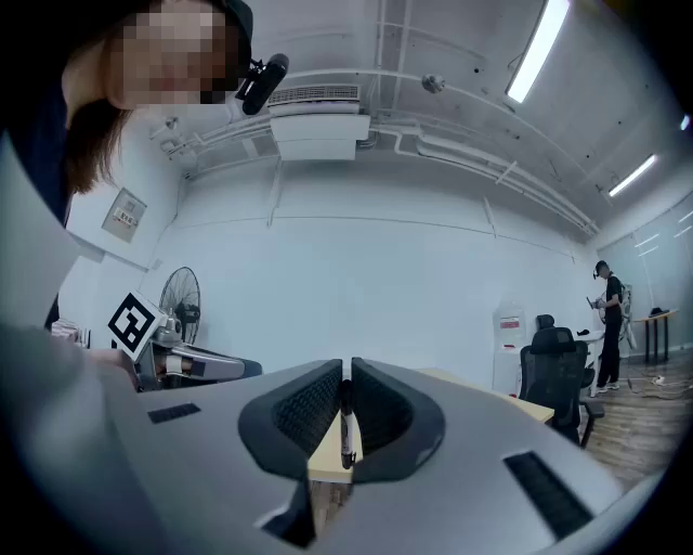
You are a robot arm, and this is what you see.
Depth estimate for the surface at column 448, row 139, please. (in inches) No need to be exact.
46
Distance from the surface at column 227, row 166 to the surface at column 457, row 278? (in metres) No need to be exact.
3.14
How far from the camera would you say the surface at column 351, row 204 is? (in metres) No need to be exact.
1.60
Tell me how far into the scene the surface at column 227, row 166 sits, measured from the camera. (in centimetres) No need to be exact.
172
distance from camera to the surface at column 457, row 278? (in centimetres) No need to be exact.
137
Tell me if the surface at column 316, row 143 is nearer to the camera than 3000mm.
yep
